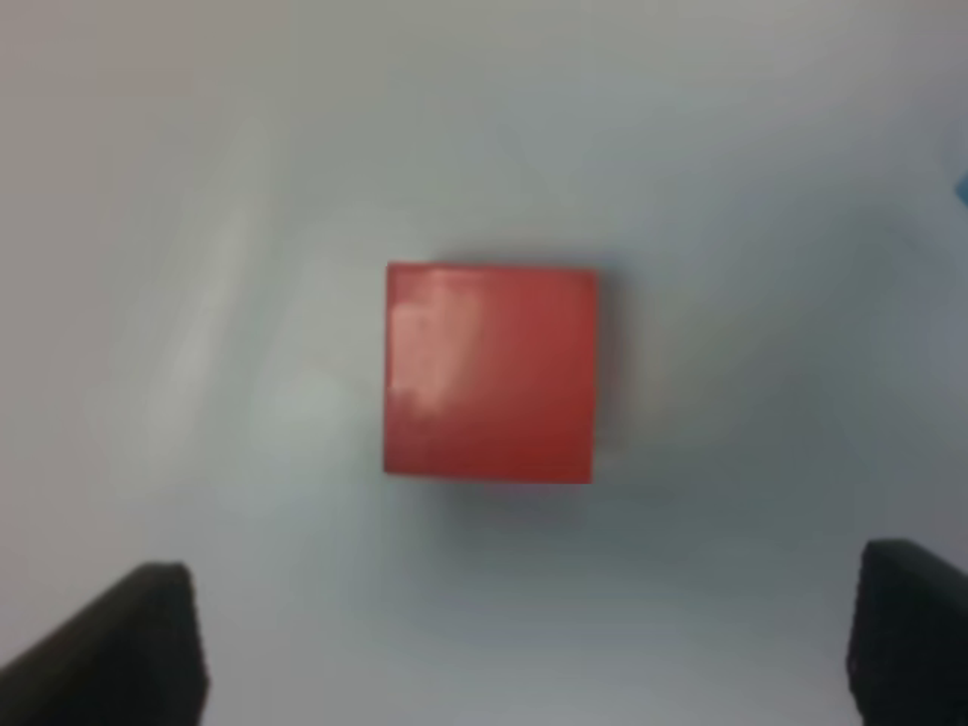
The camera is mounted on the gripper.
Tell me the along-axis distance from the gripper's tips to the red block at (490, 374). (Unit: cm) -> 5.9 centimeters
